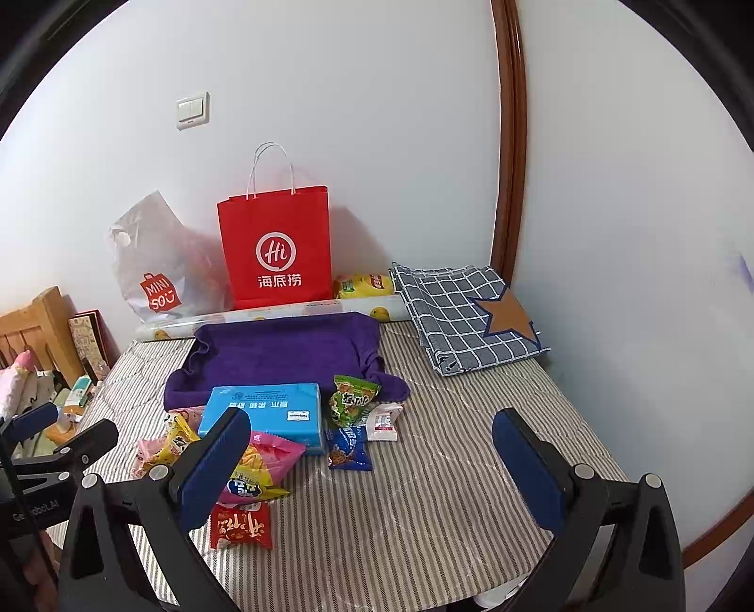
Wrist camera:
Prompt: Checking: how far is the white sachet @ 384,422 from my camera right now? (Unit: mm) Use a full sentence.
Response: The white sachet @ 384,422 appears at a camera distance of 362 millimeters.

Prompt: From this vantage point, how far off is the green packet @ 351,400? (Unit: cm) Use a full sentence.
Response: Seen from the camera, the green packet @ 351,400 lies at a depth of 37.2 centimeters.

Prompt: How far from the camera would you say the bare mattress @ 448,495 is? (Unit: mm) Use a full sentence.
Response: The bare mattress @ 448,495 has a depth from the camera of 291 millimeters.

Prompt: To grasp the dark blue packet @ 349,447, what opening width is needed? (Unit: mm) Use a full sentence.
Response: The dark blue packet @ 349,447 has a width of 47 millimeters.

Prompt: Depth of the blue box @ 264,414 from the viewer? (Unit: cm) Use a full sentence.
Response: The z-distance from the camera to the blue box @ 264,414 is 32.0 centimeters.

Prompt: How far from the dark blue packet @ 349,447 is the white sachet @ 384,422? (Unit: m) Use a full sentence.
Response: The segment joining the white sachet @ 384,422 and the dark blue packet @ 349,447 has a length of 0.058 meters.

